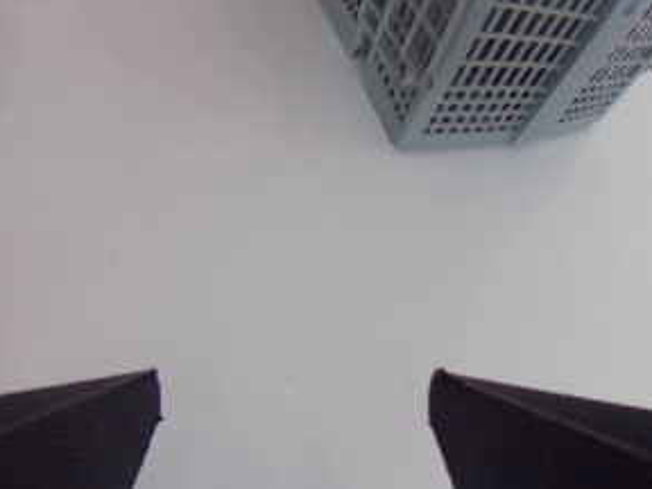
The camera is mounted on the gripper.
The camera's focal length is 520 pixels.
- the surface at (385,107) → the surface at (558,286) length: 11.5 centimetres
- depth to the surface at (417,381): 19.1 centimetres
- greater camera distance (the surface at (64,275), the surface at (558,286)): the surface at (558,286)
